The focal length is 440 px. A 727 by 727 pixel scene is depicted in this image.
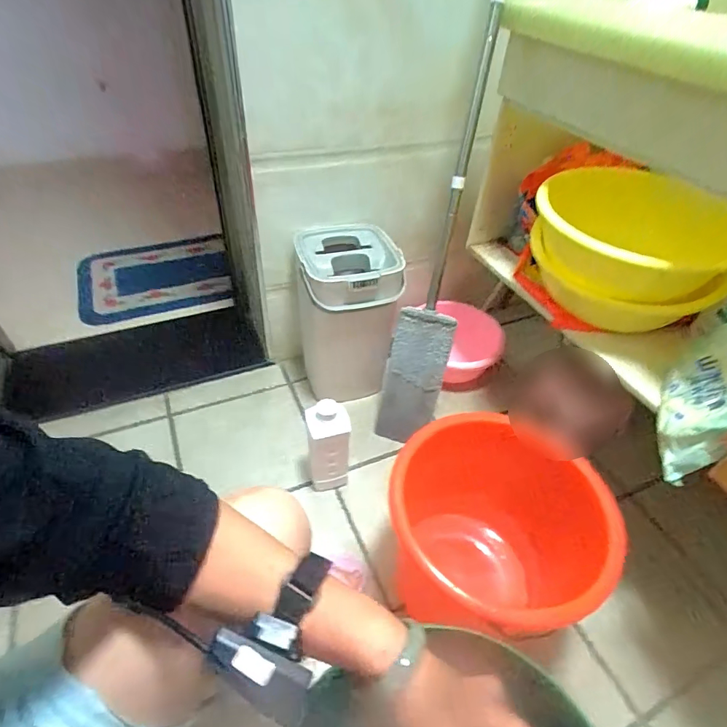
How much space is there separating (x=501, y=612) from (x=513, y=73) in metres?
0.849

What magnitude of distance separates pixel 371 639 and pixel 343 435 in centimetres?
54.1

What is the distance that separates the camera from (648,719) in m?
0.698

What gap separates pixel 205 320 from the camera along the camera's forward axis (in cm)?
139.8

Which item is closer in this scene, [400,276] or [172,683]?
[172,683]

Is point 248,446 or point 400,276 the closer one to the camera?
point 400,276

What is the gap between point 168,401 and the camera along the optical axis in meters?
1.104

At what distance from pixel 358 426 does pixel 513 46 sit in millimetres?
831

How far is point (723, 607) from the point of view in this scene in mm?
848

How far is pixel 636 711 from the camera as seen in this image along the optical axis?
0.727m

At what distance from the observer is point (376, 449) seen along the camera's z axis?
1.092m

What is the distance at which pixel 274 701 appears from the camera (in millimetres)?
282

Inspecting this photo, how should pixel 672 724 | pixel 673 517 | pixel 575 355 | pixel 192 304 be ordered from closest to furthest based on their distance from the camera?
pixel 672 724, pixel 673 517, pixel 575 355, pixel 192 304

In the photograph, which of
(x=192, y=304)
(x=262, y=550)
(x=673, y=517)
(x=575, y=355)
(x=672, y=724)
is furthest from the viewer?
(x=192, y=304)

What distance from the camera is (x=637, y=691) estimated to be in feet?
2.449

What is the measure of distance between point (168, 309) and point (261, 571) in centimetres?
122.6

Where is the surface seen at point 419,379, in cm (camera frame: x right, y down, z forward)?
(12.6, 3.7, 99.1)

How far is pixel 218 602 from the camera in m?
0.318

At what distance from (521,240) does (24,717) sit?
107.2 cm

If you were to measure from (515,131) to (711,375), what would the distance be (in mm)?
554

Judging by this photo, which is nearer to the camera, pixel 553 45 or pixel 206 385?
pixel 553 45

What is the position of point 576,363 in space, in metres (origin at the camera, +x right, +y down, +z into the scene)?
(0.538, 0.001, 1.121)

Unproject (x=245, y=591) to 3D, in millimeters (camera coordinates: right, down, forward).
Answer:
(-84, 162, 316)
